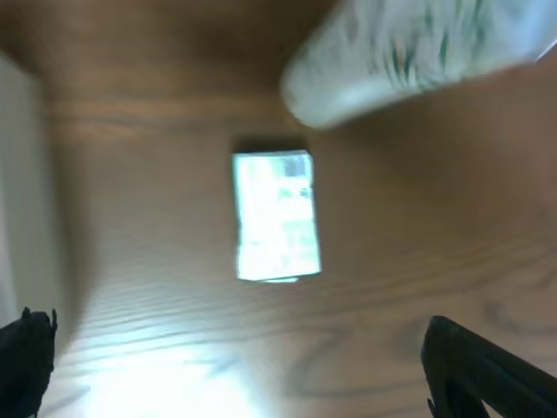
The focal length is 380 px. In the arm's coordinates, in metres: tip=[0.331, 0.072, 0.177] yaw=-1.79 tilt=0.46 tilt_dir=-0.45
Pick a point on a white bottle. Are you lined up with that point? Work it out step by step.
White bottle: pixel (392, 48)
Going straight down, the gripper lands at: (208, 257)
Error right in the image ≈ 0.060 m
Error up in the image ≈ 0.093 m
Image right, in the arm's axes = (cos(yaw), sin(yaw)) = (cos(-1.79), sin(-1.79)) = (-0.217, -0.976)
Image up, in the arm's axes = (-sin(yaw), cos(yaw)) = (0.976, -0.217)
Move = error right × image right + error up × image up = 0.060 × (-0.217, -0.976) + 0.093 × (0.976, -0.217) = (0.078, -0.079) m
Target = tip + move = (0.331, 0.072) + (0.078, -0.079) = (0.409, -0.007) m
Distance to move = √(0.078² + (-0.079)²) = 0.111 m
Lined up (within 0.02 m)? 0.111 ≥ 0.02, so no
